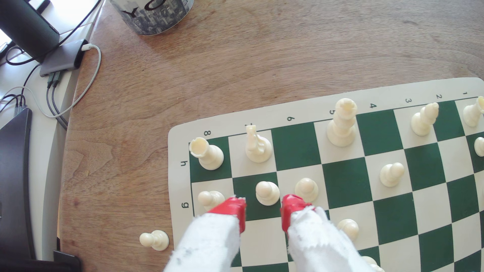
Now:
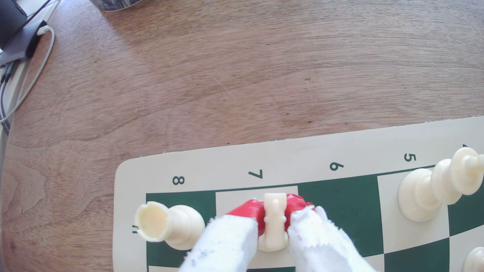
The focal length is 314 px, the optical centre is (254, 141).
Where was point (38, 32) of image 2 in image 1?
[83, 49]
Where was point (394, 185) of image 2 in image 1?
[324, 127]
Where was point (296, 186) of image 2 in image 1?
[270, 130]
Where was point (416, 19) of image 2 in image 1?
[344, 30]
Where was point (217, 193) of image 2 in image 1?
[229, 137]
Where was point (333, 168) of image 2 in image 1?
[289, 119]
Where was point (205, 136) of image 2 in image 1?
[220, 109]
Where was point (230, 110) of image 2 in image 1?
[233, 94]
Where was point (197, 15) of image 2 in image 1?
[208, 39]
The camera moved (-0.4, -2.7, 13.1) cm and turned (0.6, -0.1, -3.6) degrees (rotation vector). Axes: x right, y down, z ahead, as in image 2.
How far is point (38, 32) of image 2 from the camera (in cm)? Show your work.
In image 1: (83, 49)
Lens distortion: too large to triangulate
Estimated depth ≈ 22.5 cm
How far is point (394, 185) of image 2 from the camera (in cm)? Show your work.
In image 1: (324, 127)
Lens distortion: too large to triangulate
Estimated depth ≈ 13.0 cm
